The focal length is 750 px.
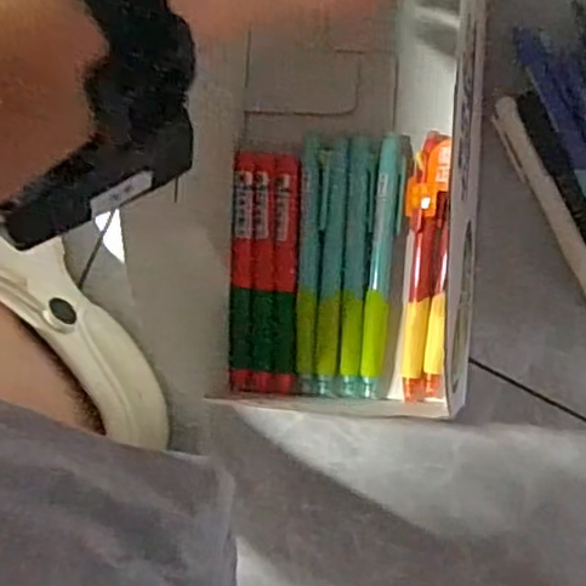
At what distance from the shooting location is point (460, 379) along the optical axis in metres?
0.398

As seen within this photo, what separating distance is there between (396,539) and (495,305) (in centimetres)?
14.3

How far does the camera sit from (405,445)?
40.6 cm

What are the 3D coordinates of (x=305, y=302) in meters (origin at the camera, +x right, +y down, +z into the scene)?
(0.008, 0.006, 0.416)

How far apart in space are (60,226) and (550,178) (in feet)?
0.799

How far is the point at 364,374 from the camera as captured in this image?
1.332 feet

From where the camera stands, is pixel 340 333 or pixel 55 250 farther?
pixel 55 250

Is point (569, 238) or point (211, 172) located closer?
point (569, 238)

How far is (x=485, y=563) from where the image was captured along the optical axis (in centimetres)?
39.4

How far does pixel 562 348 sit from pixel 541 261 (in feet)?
0.160

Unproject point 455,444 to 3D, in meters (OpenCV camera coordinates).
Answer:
(0.090, 0.084, 0.400)

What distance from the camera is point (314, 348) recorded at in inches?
16.24

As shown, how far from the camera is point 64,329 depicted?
419 mm

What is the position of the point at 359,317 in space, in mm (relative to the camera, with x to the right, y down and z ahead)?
(37, 14, 408)

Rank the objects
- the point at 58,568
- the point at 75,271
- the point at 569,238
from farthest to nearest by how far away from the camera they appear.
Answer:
the point at 75,271
the point at 569,238
the point at 58,568

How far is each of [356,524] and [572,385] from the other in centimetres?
14.6

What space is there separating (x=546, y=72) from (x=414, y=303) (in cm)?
14.1

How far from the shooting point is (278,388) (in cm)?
41.9

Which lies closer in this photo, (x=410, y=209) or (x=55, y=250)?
(x=410, y=209)

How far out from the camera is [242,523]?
0.437 metres

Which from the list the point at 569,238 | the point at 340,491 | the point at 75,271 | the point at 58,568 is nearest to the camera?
the point at 58,568

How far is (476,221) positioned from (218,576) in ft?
0.747

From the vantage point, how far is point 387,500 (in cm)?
41.1
